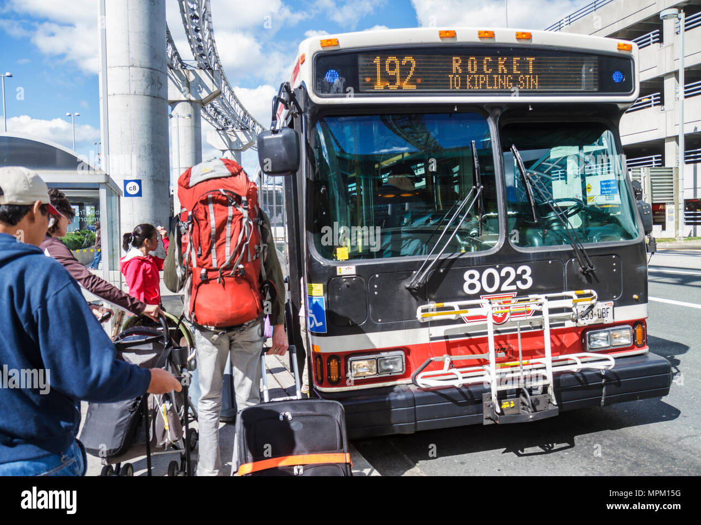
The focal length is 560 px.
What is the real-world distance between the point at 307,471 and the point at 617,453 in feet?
8.21

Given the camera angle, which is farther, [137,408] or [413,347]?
[413,347]

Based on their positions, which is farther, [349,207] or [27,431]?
[349,207]

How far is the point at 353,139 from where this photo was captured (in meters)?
4.13

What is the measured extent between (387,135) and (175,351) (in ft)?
6.99

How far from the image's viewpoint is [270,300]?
3.78 m

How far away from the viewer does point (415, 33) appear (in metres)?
4.18

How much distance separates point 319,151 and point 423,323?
4.82 feet

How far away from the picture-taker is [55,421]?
6.36 ft

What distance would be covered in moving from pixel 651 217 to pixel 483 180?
1.72 metres

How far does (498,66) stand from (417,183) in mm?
1108

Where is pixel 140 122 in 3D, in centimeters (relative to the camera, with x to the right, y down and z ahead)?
(-420, -280, 1127)

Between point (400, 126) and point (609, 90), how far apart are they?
5.89 feet

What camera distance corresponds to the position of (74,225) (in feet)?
55.4

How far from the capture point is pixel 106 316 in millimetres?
4575

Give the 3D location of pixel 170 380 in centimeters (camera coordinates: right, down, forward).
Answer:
(-73, 48, 230)

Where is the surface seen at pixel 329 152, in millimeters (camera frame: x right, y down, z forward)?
(-156, -799, 4106)

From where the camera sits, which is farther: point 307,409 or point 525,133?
point 525,133

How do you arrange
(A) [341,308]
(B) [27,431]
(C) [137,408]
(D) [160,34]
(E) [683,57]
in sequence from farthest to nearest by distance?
(E) [683,57], (D) [160,34], (A) [341,308], (C) [137,408], (B) [27,431]

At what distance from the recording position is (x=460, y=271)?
419cm

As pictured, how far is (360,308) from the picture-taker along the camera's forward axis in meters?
4.08

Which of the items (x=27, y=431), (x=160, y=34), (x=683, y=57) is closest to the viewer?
(x=27, y=431)

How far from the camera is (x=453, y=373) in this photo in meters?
3.98
